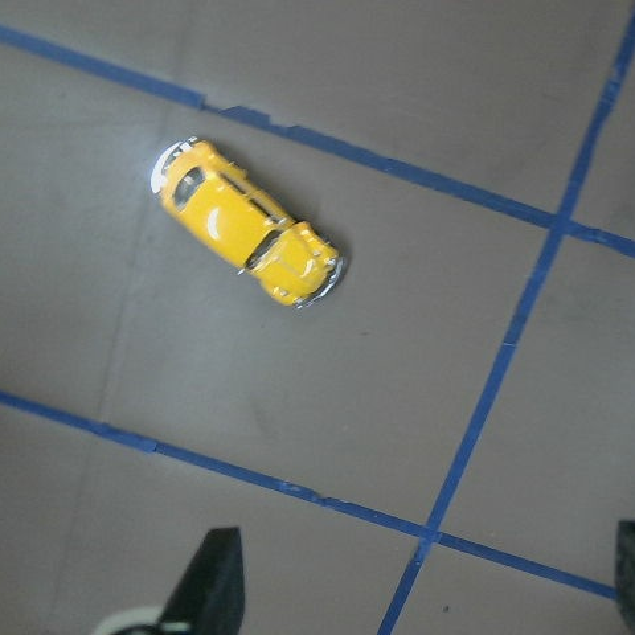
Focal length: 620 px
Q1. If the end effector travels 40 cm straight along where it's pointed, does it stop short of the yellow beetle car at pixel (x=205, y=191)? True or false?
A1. false

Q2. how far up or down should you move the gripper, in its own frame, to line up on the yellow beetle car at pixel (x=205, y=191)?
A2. Go 10.8 cm up.

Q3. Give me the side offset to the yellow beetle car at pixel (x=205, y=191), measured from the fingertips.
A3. Should be 11.2 cm left.

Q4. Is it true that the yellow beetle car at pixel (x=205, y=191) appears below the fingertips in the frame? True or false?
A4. False.

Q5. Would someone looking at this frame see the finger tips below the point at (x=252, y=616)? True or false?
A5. False.

